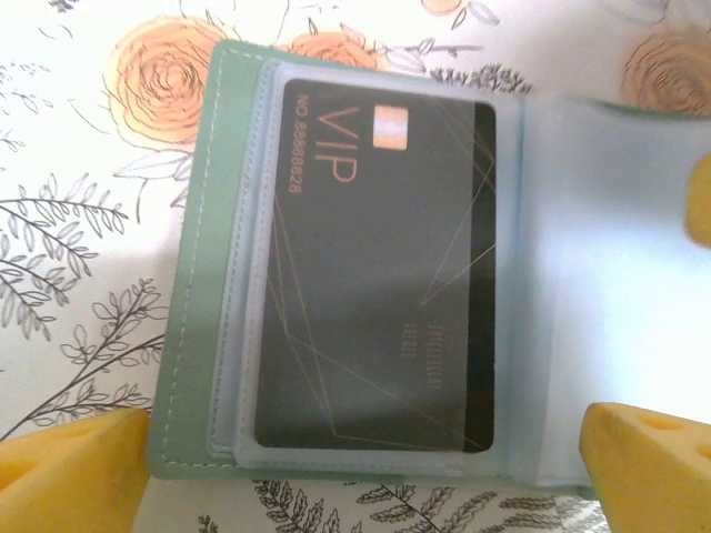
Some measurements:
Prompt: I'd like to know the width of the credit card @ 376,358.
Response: 0.053 m

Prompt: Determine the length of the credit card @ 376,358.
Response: 0.086 m

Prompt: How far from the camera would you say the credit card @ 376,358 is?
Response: 0.099 m

